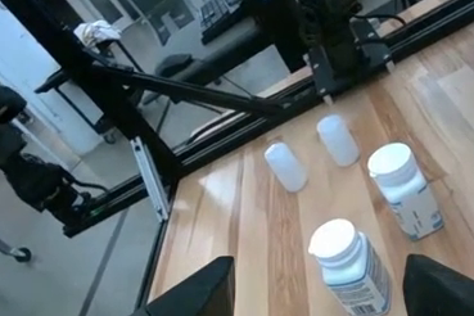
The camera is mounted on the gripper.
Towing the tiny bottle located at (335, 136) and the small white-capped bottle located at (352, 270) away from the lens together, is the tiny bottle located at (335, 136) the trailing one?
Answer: no
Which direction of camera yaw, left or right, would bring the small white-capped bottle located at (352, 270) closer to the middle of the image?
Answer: right
